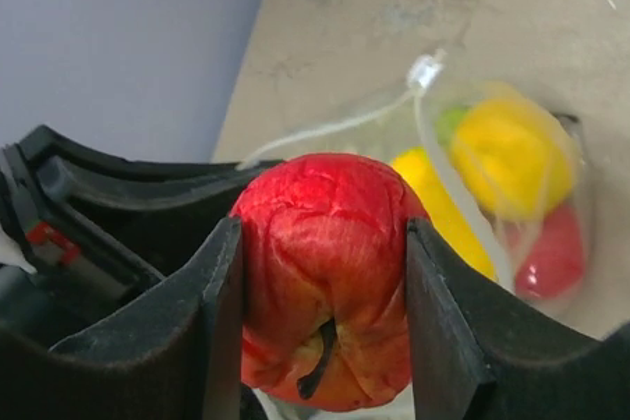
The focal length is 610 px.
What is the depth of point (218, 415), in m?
0.09
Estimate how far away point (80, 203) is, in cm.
21.8
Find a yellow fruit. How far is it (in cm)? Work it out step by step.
Pixel: (512, 148)
Opposite edges: (475, 104), (553, 208)
Span in the image = √((553 - 475)² + (208 - 104)²) = 130 px
True span ≈ 7.4 cm
Depth = focal length · true span / span in the image = 610 · 7.4 / 130 = 34.7 cm
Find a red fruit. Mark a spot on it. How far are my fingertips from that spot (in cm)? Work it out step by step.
Where the fingertips would meet: pixel (329, 237), depth ≈ 14.8 cm
Red fruit: pixel (328, 205), depth ≈ 13.9 cm
Ahead = object depth - fingertip depth = 13.9 - 14.8 = -0.9 cm
Right of the fingertips ≈ 0.0 cm
Down from the fingertips ≈ -0.9 cm
Straight-line distance = √(ahead² + right² + down²) = √((-0.9)² + 0.0² + (-0.9)²) = 1.3 cm
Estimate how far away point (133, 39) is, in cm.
66.2
